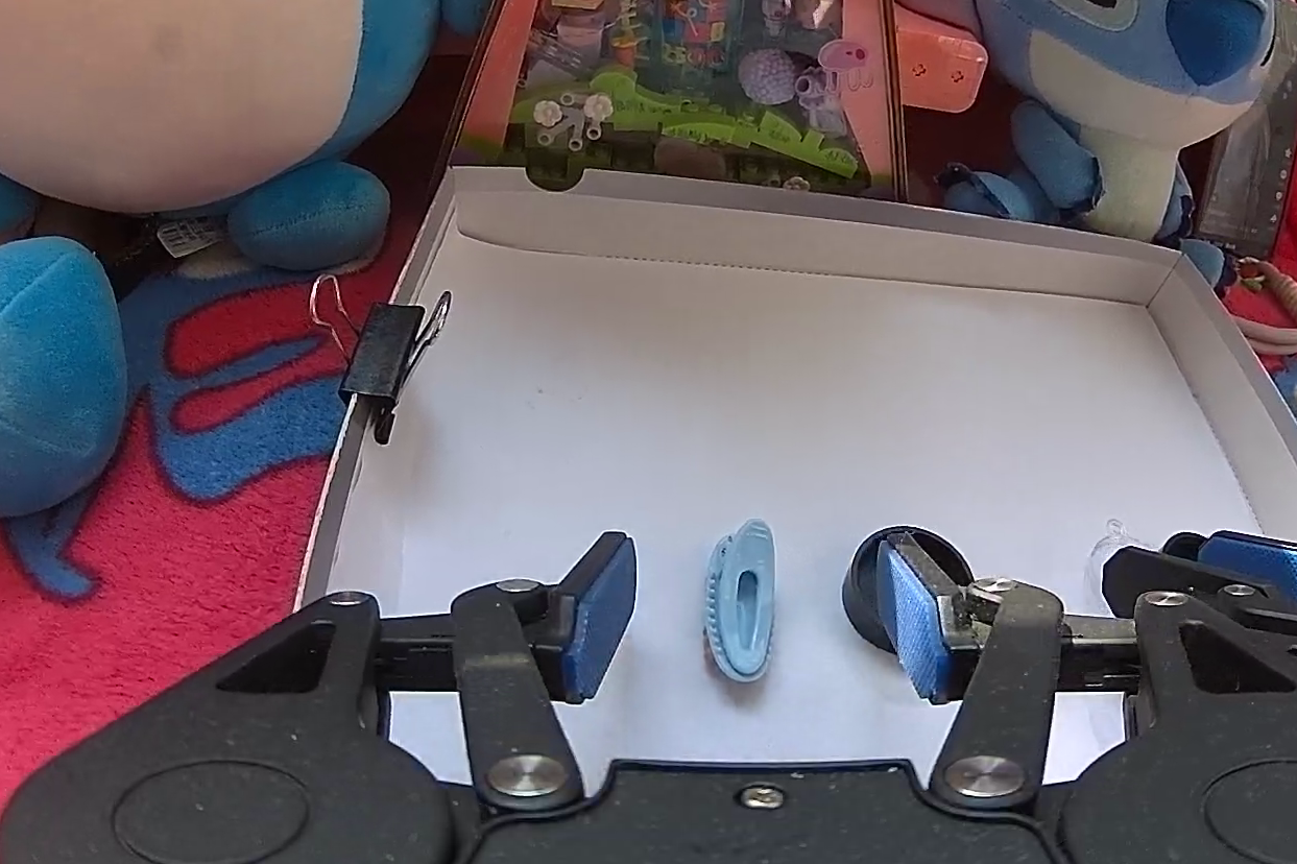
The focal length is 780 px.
is the blue hair clip at (740,568) over 1.1 inches wide
(yes/no)
Answer: No.
What distance separates the black binder clip at (391,341) from the camera? A rough figure will do. Spell it out.
Answer: Seven inches.
